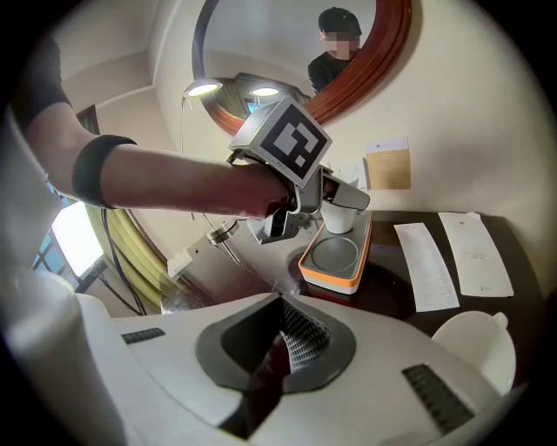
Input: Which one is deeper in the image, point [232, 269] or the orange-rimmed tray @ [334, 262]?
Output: Point [232, 269]
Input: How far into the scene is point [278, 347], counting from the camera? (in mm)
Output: 146 mm
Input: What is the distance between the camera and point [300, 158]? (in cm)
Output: 11.3 cm
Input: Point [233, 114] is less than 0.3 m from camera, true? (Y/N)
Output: N
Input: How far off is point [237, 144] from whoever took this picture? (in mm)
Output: 118 mm
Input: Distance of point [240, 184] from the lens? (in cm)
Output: 13.2 cm
